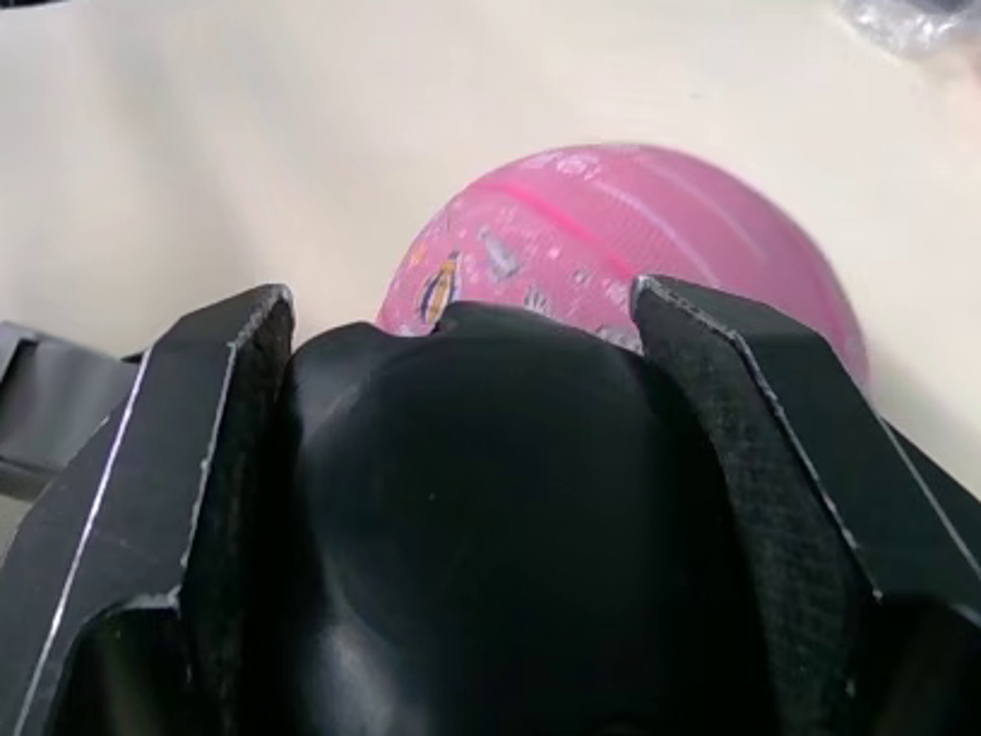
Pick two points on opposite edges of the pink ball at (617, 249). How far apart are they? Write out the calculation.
Physical size ≈ 13.8 cm
Edge pixels: (423, 230), (832, 272)
Size in the image = √((832 − 423)² + (272 − 230)²) = 411 px
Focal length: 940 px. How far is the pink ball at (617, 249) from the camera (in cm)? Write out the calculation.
Depth = focal length × physical size ÷ size in the image = 940 × 13.8 ÷ 411 = 31.6 cm
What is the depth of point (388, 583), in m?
0.066
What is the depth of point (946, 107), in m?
0.610
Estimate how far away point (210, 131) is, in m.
0.624
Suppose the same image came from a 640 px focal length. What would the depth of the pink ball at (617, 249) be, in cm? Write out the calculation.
Depth = focal length × physical size ÷ size in the image = 640 × 13.8 ÷ 411 = 21.5 cm
